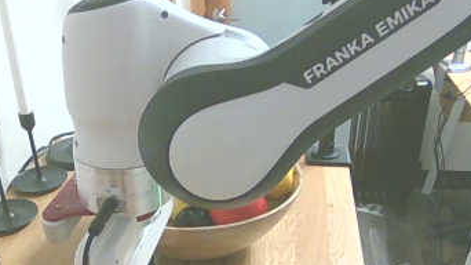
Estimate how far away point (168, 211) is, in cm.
59.6
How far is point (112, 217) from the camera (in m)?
0.46
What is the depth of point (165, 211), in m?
0.58
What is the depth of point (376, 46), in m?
0.31
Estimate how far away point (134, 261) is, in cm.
48.6
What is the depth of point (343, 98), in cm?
32.7
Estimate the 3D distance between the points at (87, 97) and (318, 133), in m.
0.18
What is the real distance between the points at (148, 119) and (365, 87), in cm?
13.4
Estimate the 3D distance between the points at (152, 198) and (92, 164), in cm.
5.8
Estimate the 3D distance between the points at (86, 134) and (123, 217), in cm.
7.9
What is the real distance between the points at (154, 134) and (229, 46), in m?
0.10
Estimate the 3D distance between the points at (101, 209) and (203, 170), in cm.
14.0
